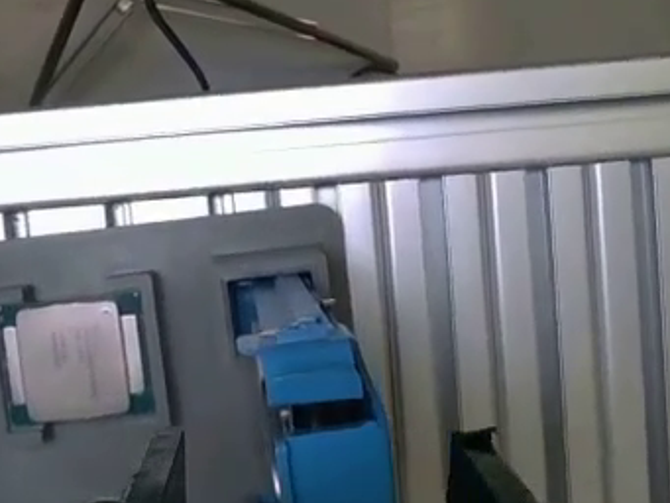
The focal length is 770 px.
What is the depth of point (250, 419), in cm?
28.8
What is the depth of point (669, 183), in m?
0.291
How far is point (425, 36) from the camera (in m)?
1.092
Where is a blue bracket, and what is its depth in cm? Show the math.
Pixel: (327, 417)
Edge pixels: (269, 434), (382, 407)
Size in the image = sqrt((382 - 269)^2 + (434 - 407)^2) = 116 px
Actual size ≈ 2.1 cm
Depth = focal length * actual size / size in the image = 770 * 2.1 / 116 = 13.9 cm
